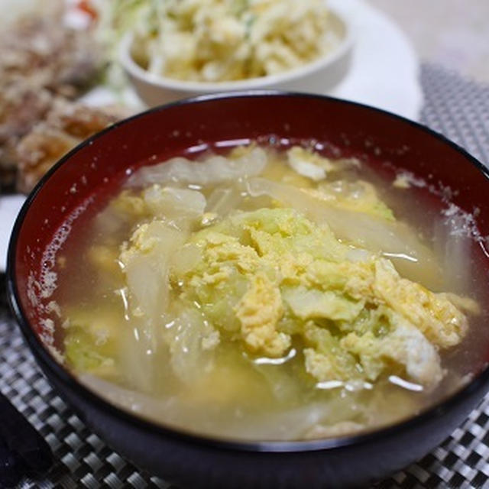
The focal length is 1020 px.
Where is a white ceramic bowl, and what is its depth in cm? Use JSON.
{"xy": [286, 79], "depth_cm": 37.3}
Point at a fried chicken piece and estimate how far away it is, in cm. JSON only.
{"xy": [58, 138], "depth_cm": 34.5}
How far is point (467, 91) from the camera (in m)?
0.390
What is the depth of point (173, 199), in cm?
29.2
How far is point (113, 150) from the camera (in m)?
0.299
